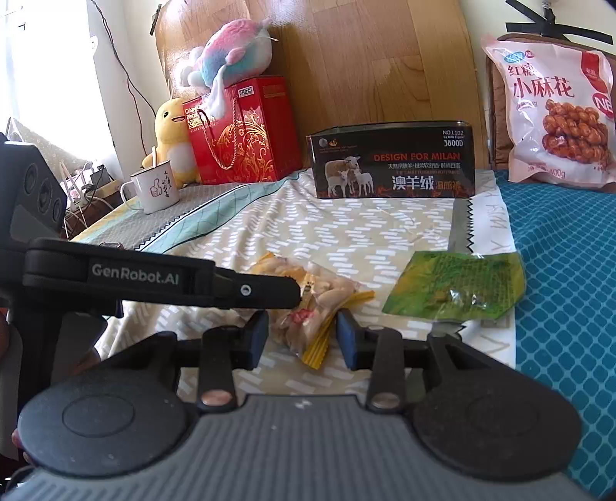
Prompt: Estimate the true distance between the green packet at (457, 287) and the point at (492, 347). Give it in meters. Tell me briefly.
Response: The green packet at (457, 287) and the point at (492, 347) are 0.045 m apart.

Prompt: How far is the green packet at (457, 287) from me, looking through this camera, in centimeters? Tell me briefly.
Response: The range from the camera to the green packet at (457, 287) is 15.3 cm.

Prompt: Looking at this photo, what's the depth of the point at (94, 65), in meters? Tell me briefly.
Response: From where the picture was taken, the point at (94, 65) is about 0.555 m away.

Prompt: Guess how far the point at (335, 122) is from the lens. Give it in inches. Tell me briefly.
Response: The point at (335, 122) appears at a camera distance of 19.7 in.

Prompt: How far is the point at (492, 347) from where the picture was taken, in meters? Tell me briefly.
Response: The camera is separated from the point at (492, 347) by 0.118 m.

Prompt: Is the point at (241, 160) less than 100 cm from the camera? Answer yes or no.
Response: Yes.

